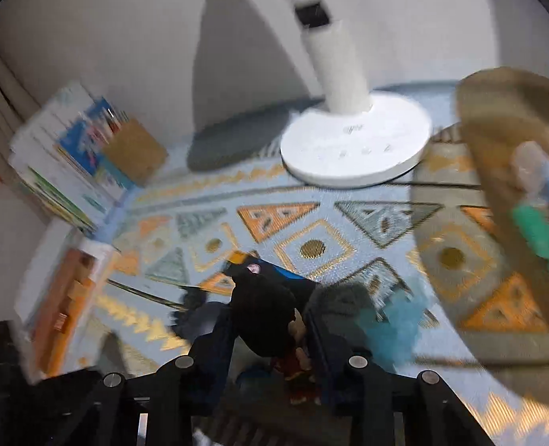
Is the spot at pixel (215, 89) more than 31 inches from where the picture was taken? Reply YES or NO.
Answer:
NO.
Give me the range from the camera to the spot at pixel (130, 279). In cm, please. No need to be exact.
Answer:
26 centimeters or so.
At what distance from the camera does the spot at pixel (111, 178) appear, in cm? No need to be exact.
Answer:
Somewhere near 44 centimeters.
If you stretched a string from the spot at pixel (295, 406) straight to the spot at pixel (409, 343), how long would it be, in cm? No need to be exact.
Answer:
Best guess: 7 centimeters.
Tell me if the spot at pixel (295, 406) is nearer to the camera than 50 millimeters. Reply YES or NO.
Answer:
NO.
